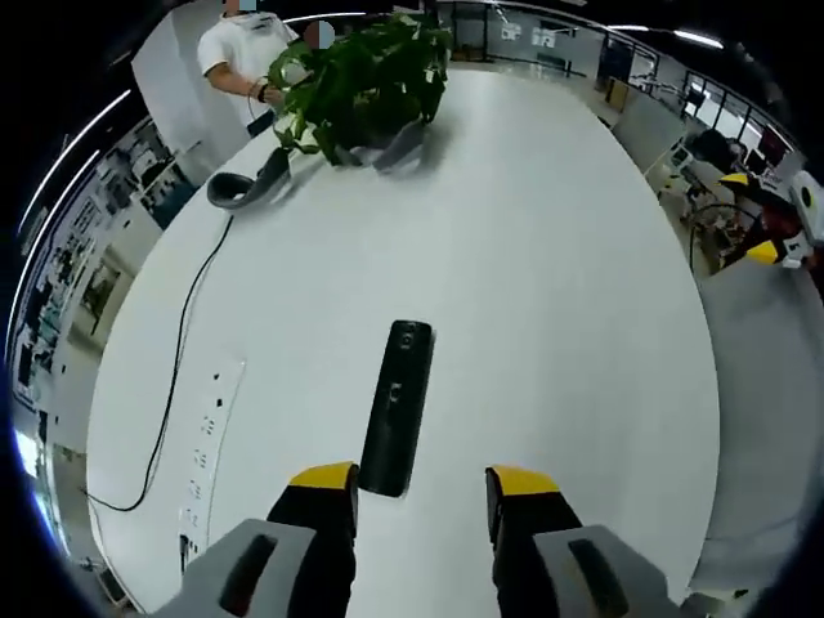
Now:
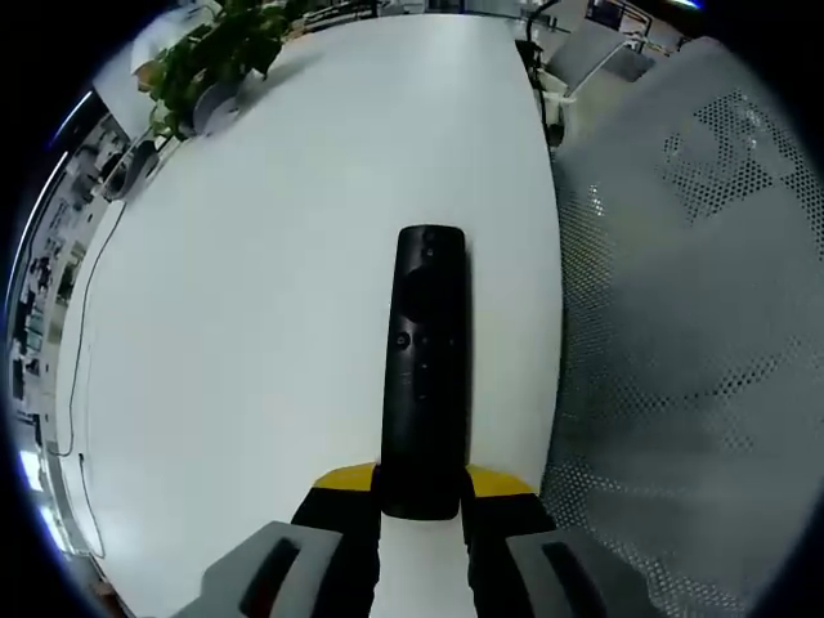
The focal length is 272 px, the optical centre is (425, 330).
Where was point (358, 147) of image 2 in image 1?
[626, 269]
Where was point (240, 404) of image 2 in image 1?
[625, 454]
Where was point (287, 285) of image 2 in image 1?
[638, 374]
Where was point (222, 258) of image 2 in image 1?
[573, 346]
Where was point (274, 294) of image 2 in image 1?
[632, 380]
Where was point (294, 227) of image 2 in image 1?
[624, 332]
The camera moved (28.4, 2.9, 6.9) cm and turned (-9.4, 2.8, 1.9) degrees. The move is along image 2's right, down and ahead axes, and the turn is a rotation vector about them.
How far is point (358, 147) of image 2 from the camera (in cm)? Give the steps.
In image 1: (626, 269)
Lens distortion: too large to triangulate
Estimated depth ~ 18.5 cm
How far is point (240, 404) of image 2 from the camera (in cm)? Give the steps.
In image 1: (625, 454)
Lens distortion: too large to triangulate
Estimated depth ~ 13.2 cm
